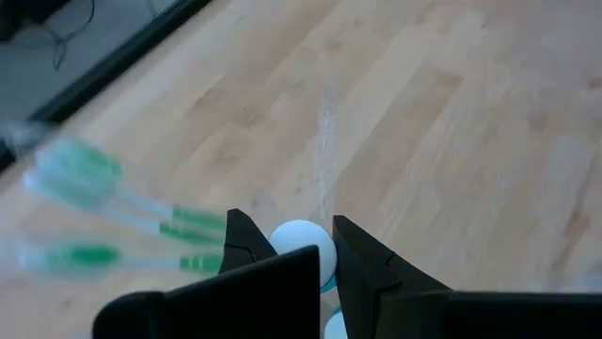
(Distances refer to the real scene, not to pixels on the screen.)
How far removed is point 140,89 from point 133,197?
0.474ft

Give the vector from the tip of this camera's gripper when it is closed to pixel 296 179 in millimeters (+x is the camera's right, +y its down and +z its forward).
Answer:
(-17, -12, 193)

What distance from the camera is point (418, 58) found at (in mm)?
359

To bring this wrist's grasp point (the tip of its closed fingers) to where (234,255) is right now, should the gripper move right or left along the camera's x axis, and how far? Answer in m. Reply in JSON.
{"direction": "left", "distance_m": 0.027}

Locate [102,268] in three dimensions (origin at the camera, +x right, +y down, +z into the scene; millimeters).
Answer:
(-185, 89, 278)

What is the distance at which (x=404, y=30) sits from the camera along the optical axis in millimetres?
381

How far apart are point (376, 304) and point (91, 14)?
8.160 ft

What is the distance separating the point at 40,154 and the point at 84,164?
0.193 feet

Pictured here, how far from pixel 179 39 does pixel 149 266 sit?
0.974ft

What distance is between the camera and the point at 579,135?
299 millimetres

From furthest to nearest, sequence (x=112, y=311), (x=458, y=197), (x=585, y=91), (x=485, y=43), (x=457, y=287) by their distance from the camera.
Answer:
1. (x=485, y=43)
2. (x=585, y=91)
3. (x=458, y=197)
4. (x=457, y=287)
5. (x=112, y=311)

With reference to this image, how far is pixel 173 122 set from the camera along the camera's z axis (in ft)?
1.14

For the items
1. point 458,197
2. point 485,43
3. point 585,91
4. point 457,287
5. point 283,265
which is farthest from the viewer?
point 485,43

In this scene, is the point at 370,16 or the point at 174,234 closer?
the point at 174,234

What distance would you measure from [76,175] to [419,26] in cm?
43.7

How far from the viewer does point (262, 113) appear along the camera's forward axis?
0.34 meters

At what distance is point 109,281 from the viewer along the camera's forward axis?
272 millimetres

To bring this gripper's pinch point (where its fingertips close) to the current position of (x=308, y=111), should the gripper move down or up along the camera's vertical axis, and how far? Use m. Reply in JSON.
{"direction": "up", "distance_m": 0.086}

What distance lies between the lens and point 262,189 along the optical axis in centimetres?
30.1

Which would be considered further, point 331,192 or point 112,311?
point 331,192

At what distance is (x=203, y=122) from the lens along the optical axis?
0.34 metres

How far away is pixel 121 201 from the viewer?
0.31 m

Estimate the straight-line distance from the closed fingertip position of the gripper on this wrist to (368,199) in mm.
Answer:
185

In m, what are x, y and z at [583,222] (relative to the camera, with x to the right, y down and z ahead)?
(0.243, 0.044, 0.262)

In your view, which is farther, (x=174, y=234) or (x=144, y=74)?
(x=144, y=74)

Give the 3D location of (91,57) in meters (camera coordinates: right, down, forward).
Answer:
(-1.213, -0.656, 1.727)

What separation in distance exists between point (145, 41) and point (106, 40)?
5.906 feet
